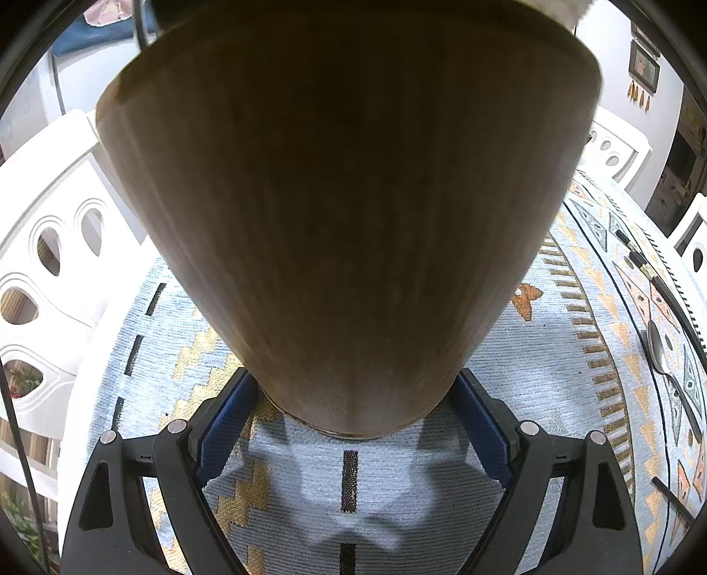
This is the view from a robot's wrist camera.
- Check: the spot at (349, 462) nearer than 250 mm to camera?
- yes
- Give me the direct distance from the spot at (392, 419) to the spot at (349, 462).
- about 36 mm
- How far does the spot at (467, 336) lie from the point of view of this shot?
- about 61 mm
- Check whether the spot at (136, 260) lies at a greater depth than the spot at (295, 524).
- yes
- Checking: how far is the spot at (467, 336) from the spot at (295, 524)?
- about 104 mm
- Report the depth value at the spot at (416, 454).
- about 103 mm
